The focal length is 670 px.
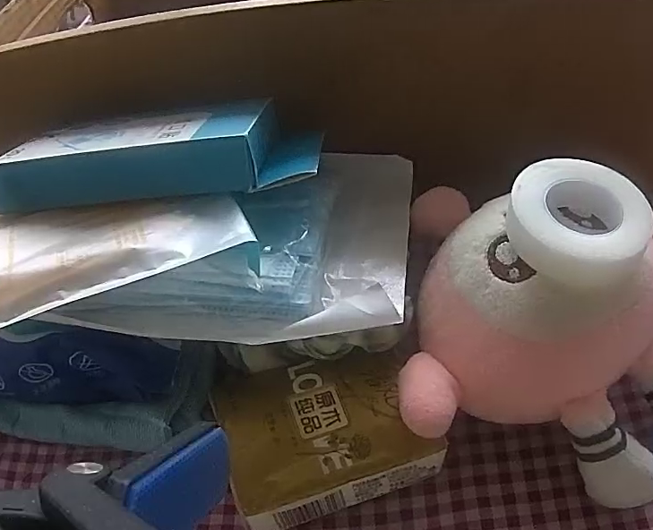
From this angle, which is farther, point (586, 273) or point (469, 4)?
point (469, 4)

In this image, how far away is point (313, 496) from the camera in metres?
0.21

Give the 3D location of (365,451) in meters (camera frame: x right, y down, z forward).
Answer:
(0.011, 0.060, 0.211)

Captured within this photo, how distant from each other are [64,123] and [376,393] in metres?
0.20

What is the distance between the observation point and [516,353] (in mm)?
200

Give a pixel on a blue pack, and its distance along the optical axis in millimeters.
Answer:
(47, 370), 243 millimeters

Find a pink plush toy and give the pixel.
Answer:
(540, 339)

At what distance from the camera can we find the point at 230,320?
215 millimetres

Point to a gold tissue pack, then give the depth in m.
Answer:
[326, 447], 0.215 m

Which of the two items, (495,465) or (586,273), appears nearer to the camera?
(586,273)

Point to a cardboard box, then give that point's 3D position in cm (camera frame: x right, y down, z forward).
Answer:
(360, 61), at (1.3, -8.7, 27.8)

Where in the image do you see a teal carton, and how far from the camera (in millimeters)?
[136,158], 229 millimeters

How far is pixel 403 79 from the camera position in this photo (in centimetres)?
28.3

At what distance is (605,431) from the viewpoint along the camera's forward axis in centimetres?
19.9

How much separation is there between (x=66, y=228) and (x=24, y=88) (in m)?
0.11

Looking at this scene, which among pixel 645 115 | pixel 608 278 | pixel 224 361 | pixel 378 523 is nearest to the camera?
pixel 608 278

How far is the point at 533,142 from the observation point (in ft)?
0.99

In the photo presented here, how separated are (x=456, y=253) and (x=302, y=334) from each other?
5.8cm

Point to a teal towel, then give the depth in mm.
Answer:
[38, 419], 256 mm

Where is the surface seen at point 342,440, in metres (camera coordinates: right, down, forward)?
(0.004, 0.057, 0.215)

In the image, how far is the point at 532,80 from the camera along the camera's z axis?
278 millimetres

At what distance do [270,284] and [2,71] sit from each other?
179mm

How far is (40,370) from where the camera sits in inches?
9.58
